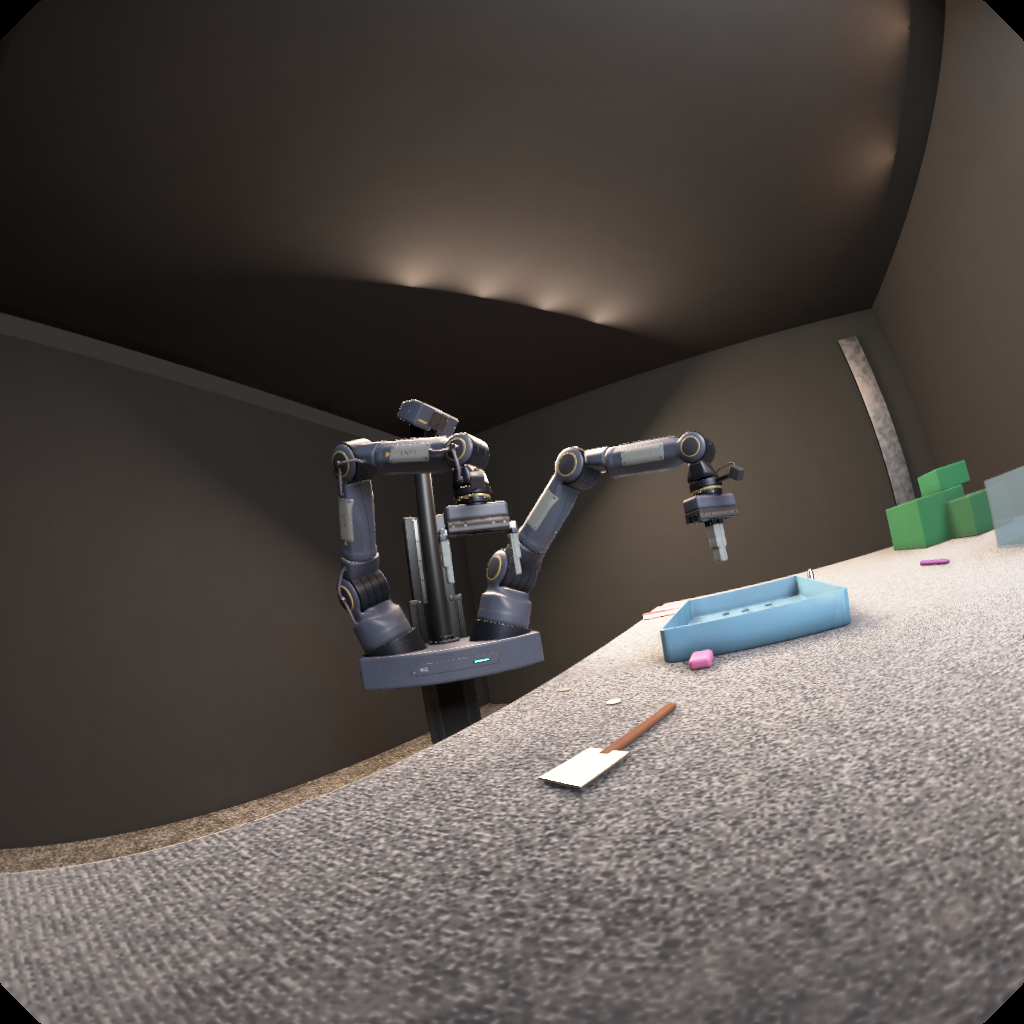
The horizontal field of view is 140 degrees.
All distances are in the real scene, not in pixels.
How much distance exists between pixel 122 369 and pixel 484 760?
2.486 meters

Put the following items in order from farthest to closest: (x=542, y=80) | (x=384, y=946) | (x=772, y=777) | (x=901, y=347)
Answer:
(x=901, y=347), (x=542, y=80), (x=772, y=777), (x=384, y=946)

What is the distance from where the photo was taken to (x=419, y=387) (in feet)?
9.599

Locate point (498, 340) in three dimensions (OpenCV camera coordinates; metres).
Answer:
(-0.086, -1.094, 2.525)

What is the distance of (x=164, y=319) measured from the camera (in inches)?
59.56

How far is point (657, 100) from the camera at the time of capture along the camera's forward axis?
37.59 inches

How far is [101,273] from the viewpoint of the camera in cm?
103.7

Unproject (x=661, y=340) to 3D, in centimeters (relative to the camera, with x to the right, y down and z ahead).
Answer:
(108.4, -124.4, 273.8)

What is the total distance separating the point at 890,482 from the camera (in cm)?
215.1

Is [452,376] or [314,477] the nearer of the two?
[314,477]

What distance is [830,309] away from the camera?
7.593ft

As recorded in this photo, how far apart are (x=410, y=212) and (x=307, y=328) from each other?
37.40 inches

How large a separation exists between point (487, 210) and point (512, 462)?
7.843ft

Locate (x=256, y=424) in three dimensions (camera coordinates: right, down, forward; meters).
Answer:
(-1.579, -0.541, 2.225)

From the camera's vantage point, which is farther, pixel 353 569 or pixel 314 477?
pixel 314 477

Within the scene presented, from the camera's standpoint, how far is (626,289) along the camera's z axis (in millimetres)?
2153

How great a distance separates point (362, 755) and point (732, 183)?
3806mm

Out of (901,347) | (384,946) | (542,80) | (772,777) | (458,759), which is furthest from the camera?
(901,347)

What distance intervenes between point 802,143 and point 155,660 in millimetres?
3804

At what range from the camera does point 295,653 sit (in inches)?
83.36

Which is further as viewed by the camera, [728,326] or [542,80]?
[728,326]

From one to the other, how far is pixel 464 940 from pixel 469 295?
93.73 inches

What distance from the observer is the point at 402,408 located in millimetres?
1195
